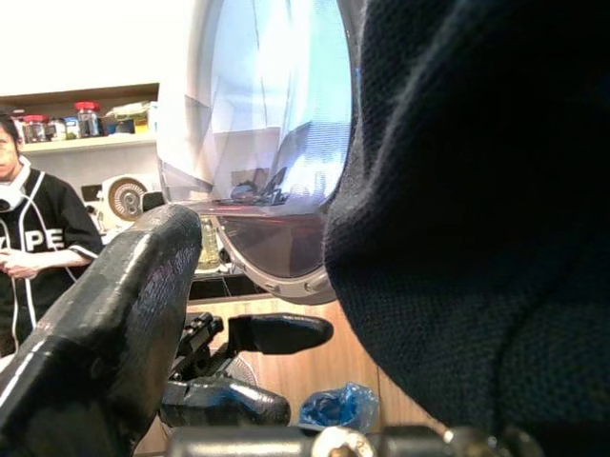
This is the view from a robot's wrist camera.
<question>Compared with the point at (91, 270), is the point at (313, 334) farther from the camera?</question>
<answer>Yes.</answer>
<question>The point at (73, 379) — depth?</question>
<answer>Roughly 7.3cm from the viewpoint.</answer>
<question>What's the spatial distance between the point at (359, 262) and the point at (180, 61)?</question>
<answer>Looks like 47.6cm.</answer>
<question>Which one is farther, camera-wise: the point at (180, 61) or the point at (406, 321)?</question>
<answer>The point at (180, 61) is more distant.</answer>
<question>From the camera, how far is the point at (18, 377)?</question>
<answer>Around 6.8cm.</answer>
